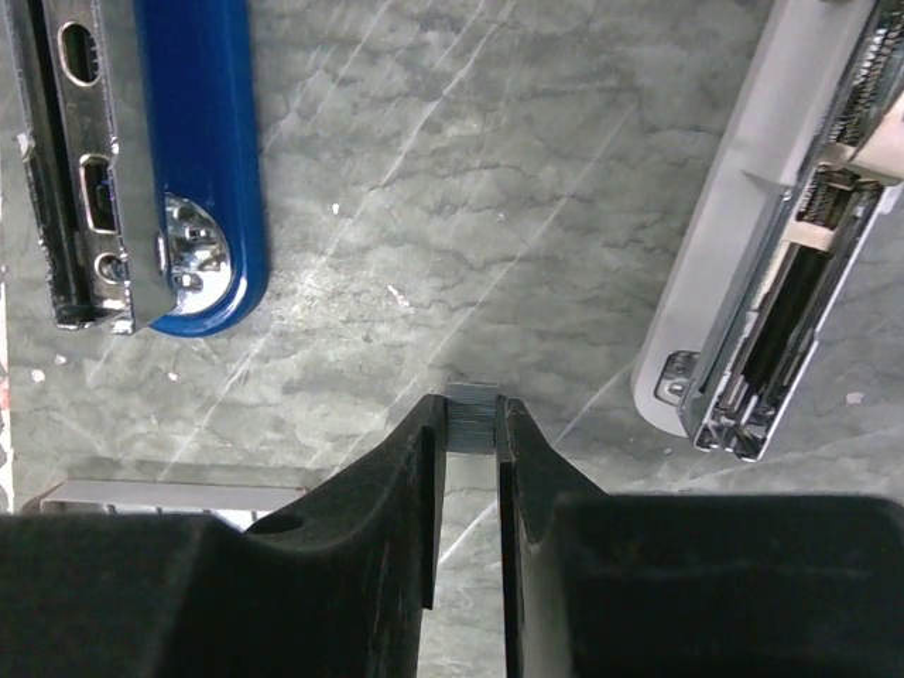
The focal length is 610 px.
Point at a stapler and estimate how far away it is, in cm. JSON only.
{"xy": [134, 67], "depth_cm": 10.5}
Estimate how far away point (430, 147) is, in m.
0.13
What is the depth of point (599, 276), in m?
0.14
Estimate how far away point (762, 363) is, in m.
0.12
